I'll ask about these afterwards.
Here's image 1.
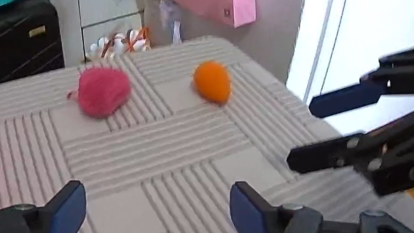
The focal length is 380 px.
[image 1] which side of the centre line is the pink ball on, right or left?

left

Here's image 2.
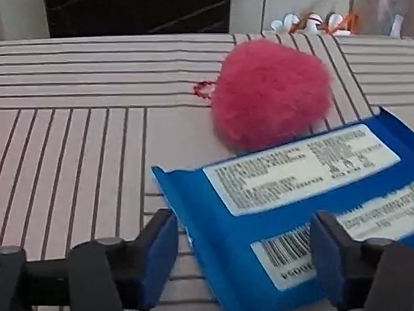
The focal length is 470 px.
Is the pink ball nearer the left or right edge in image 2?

right

